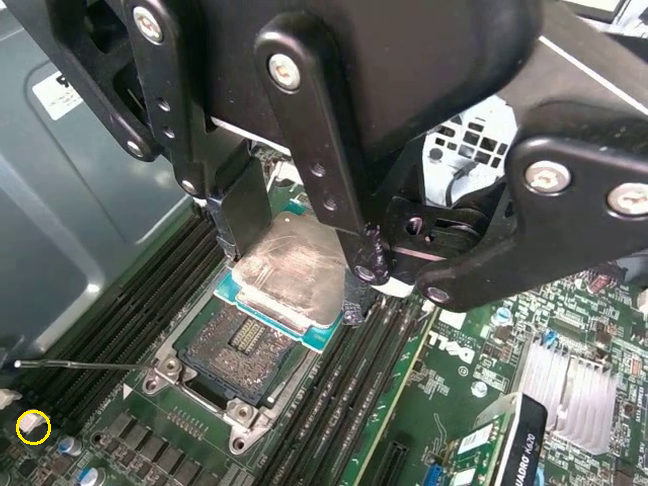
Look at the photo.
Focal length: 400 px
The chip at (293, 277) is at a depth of 14.4 centimetres.
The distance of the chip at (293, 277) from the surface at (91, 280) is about 15.1 centimetres.
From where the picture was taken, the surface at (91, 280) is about 23.0 centimetres away.
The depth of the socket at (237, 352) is 21.5 centimetres.
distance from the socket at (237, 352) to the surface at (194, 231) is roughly 8.9 centimetres
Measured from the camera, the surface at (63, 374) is 20.9 centimetres away.
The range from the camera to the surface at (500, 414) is 15.0 centimetres.
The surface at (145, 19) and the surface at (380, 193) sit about 5.7 centimetres from each other.
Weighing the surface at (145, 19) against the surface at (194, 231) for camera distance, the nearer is the surface at (145, 19).
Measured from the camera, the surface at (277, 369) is 21.1 centimetres away.
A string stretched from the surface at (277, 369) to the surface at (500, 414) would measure 10.9 centimetres.
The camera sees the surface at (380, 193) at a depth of 9.3 centimetres.
